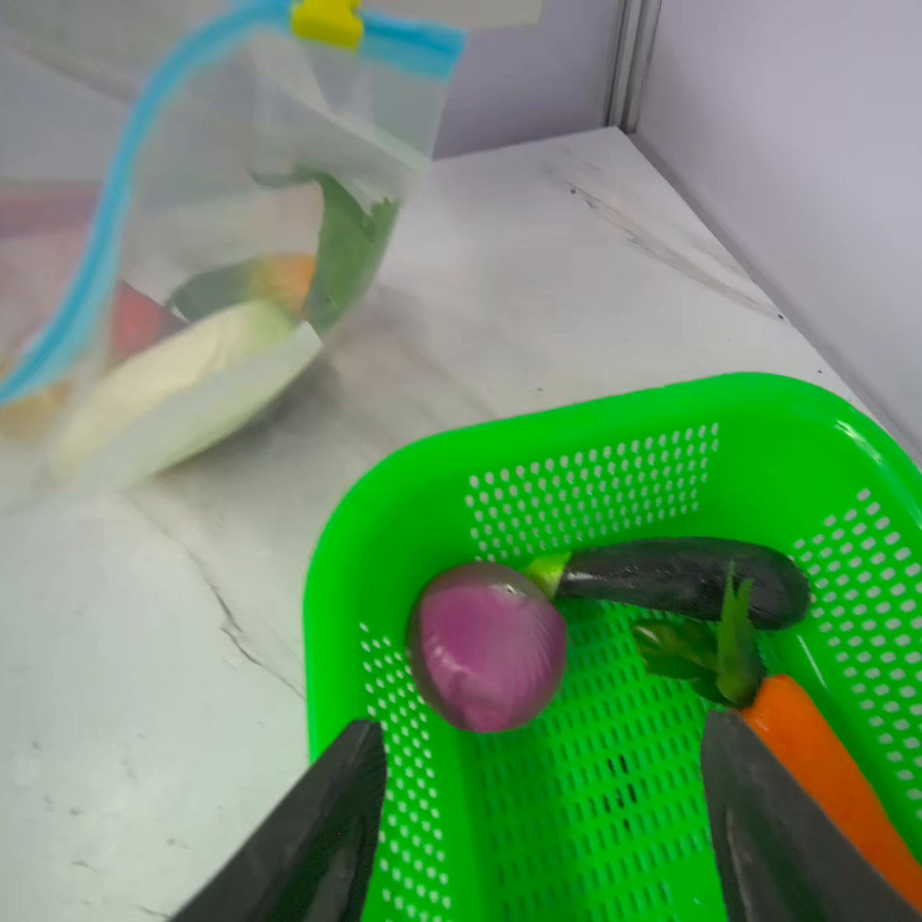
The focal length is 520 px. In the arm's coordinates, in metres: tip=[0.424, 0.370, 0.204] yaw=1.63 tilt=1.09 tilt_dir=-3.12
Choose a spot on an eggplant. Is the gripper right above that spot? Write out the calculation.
Eggplant: at (666, 574)
Where the gripper would land: (503, 803)
Error right in the image ≈ 0.080 m
Error up in the image ≈ 0.091 m
Image right, in the arm's axes = (cos(yaw), sin(yaw)) = (cos(1.63), sin(1.63)) = (-0.059, 0.998)
Image up, in the arm's axes = (-sin(yaw), cos(yaw)) = (-0.998, -0.059)
Move = error right × image right + error up × image up = 0.080 × (-0.059, 0.998) + 0.091 × (-0.998, -0.059) = (-0.096, 0.074) m
Target = tip + move = (0.424, 0.370) + (-0.096, 0.074) = (0.328, 0.444) m
Length of the move = √((-0.096)² + 0.074²) = 0.121 m
Lined up (within 0.02 m)? 0.121 ≥ 0.02, so no
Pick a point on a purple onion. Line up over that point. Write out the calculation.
Purple onion: at (487, 631)
Where the gripper would land: (503, 803)
Error right in the image ≈ -0.011 m
Error up in the image ≈ 0.055 m
Image right, in the arm's axes = (cos(yaw), sin(yaw)) = (cos(1.63), sin(1.63)) = (-0.059, 0.998)
Image up, in the arm's axes = (-sin(yaw), cos(yaw)) = (-0.998, -0.059)
Move = error right × image right + error up × image up = -0.011 × (-0.059, 0.998) + 0.055 × (-0.998, -0.059) = (-0.054, -0.014) m
Target = tip + move = (0.424, 0.370) + (-0.054, -0.014) = (0.370, 0.356) m
Length of the move = √((-0.054)² + (-0.014)²) = 0.056 m
Lined up before moving (within 0.02 m)? 0.056 ≥ 0.02, so no
